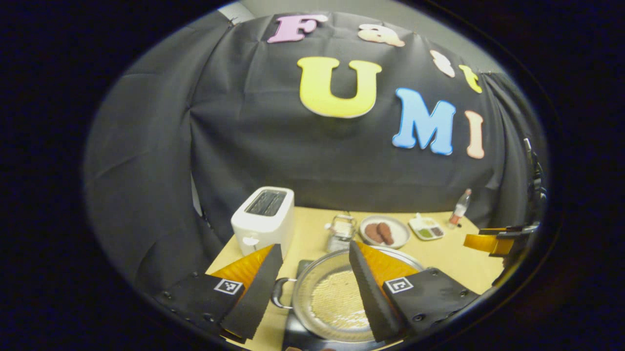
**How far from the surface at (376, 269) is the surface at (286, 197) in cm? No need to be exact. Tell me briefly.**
About 41 cm.

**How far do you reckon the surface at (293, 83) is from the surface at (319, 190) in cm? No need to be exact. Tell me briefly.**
Best guess: 53 cm.

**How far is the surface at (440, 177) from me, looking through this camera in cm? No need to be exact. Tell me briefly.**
60 cm or so.

